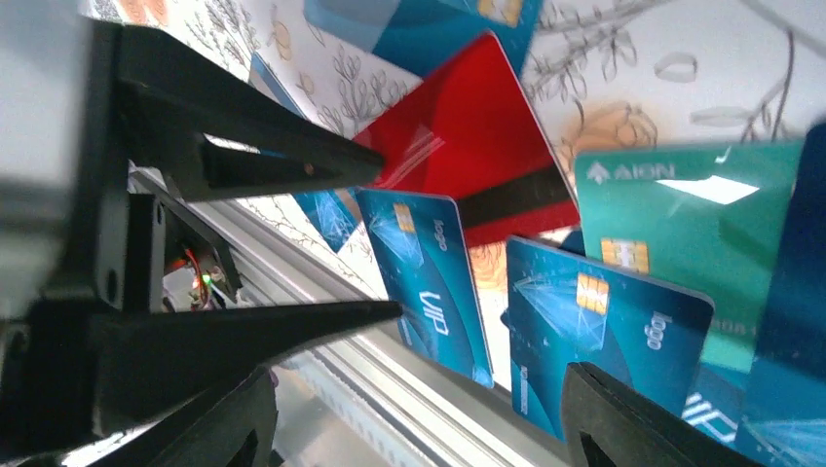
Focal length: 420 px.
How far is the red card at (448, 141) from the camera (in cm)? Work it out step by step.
Real size ≈ 5.2 cm
Opposite edges: (420, 84), (496, 240)
Size in the image = √((496 - 420)² + (240 - 84)²) = 174 px
Depth = focal length × real size / size in the image = 420 × 5.2 / 174 = 12.6 cm
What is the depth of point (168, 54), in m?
0.106
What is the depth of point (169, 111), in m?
0.109
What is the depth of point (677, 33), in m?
0.075
